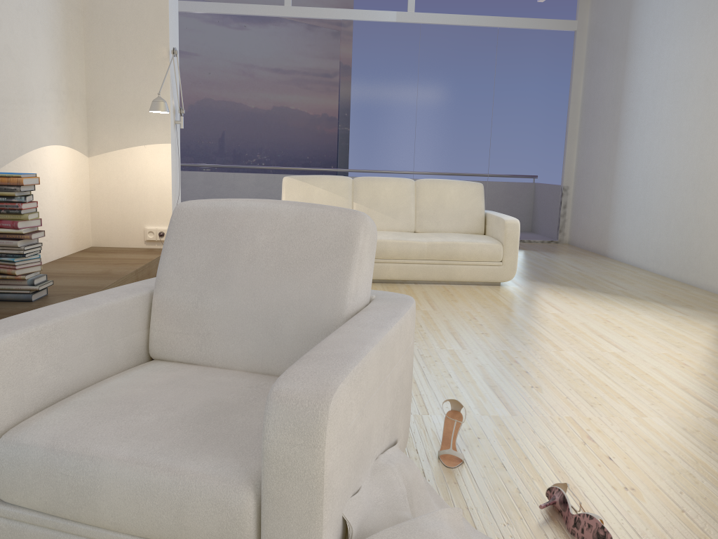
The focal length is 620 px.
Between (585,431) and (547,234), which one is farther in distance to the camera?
(547,234)

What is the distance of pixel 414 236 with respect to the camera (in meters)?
5.30

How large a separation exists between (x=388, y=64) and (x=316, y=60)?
6.80 metres

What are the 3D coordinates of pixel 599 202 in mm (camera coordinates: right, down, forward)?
(2892, -804, 7466)

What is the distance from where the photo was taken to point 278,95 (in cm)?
1365

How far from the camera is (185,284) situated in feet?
5.96

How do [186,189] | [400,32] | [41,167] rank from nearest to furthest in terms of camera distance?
[41,167] < [400,32] < [186,189]

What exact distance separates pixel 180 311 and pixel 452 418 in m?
1.04

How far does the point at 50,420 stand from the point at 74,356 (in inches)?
8.7

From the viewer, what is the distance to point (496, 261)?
204 inches

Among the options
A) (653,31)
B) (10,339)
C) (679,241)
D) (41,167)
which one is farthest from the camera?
(653,31)

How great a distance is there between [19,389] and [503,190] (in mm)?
7482

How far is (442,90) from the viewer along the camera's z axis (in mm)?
8011

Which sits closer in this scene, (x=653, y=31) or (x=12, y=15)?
(x=12, y=15)

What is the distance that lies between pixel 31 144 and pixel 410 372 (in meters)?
3.70

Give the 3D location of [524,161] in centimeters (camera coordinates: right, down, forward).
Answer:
(219, -143, 823)

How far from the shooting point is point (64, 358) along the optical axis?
1555 millimetres

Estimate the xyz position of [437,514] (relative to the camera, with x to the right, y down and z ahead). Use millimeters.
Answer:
(169, 529, 1345)

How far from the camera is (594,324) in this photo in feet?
13.2

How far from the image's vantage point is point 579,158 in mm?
8089

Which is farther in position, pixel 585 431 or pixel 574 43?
pixel 574 43

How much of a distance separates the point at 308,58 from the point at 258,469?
13843 mm

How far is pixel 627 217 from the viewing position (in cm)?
678
